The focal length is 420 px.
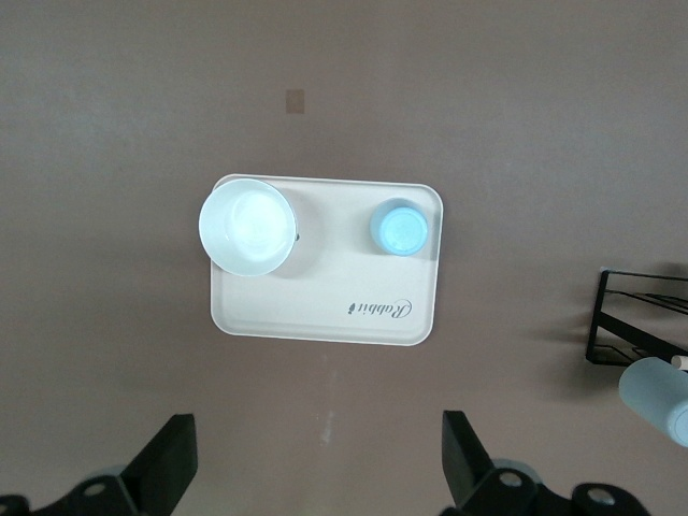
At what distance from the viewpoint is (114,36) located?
53.5 cm

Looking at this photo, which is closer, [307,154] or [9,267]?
[307,154]

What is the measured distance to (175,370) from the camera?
606mm

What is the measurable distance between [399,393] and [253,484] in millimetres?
267

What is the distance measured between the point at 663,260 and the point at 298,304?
19.71 inches

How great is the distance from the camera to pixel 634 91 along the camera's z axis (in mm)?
525

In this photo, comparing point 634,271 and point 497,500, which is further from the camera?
point 634,271

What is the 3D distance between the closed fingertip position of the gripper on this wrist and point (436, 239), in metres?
0.429

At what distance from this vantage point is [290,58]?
532 millimetres

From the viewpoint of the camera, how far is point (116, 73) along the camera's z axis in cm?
54.2

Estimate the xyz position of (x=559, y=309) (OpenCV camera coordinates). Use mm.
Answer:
(294, 64, 574)

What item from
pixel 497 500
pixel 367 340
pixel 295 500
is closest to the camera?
pixel 497 500

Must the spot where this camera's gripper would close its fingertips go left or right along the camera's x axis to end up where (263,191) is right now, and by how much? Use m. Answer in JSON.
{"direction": "left", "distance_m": 0.095}

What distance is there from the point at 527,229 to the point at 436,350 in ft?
0.680

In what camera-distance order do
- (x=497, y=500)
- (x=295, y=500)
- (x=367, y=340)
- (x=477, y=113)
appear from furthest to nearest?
(x=295, y=500) > (x=367, y=340) > (x=477, y=113) > (x=497, y=500)

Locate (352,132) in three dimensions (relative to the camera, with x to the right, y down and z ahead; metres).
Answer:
(0.006, -0.170, 0.545)

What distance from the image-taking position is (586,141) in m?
0.537

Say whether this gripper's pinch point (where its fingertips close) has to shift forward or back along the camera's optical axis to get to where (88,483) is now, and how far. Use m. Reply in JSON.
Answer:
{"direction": "back", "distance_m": 0.060}

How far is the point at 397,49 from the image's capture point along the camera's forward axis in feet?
1.726

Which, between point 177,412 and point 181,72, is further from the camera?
point 177,412

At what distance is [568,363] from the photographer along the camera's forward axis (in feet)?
1.922

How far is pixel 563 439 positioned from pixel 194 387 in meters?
0.547

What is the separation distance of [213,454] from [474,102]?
62.3 centimetres

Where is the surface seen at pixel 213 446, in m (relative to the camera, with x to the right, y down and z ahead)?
(-0.202, 0.277, 0.624)

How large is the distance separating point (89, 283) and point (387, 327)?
0.428m

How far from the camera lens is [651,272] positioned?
1.840 ft

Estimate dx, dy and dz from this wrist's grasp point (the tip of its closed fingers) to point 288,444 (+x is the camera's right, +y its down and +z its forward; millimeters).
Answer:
(-77, 209, 456)
